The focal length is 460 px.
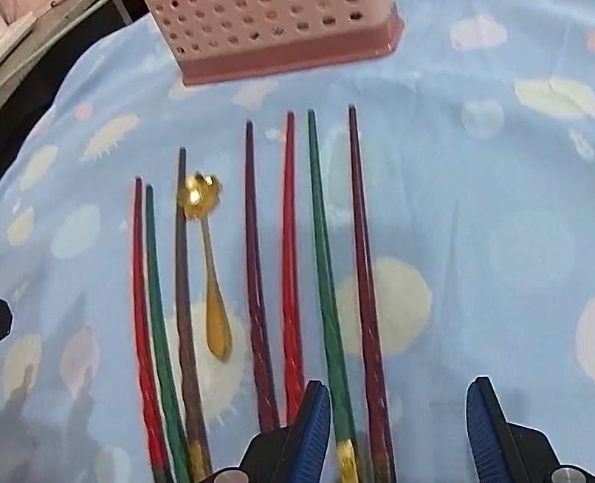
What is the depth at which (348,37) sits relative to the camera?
297 millimetres

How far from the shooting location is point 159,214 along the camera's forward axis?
0.933ft

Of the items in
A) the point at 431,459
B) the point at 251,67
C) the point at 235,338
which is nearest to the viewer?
the point at 431,459

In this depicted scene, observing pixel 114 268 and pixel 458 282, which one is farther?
pixel 114 268

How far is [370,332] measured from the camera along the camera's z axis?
18.9cm

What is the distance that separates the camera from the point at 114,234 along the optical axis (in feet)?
0.96

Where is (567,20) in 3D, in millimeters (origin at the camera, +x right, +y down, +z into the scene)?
(181, -166, 258)

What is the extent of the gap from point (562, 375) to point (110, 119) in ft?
1.32

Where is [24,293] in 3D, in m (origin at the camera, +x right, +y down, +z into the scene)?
(-0.207, 0.033, 0.297)

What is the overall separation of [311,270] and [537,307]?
105 millimetres

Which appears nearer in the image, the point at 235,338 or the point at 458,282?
the point at 458,282

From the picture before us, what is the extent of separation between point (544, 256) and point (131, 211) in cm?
25.3

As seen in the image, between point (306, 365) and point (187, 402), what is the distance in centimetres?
6.1

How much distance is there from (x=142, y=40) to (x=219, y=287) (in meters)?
0.35

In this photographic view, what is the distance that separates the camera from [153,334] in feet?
0.76

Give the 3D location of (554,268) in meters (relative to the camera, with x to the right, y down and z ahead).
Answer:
(0.109, 0.010, 0.173)

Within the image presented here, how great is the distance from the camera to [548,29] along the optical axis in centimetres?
26.3

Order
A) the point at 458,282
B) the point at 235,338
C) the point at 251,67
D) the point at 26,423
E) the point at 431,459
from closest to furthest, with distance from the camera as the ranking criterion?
the point at 431,459 < the point at 458,282 < the point at 235,338 < the point at 26,423 < the point at 251,67

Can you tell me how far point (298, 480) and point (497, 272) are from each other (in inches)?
5.40

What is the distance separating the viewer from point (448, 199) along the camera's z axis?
213 millimetres

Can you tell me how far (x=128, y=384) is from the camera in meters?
0.22

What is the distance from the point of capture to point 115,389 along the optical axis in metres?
0.22

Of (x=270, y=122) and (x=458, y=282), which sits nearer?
(x=458, y=282)
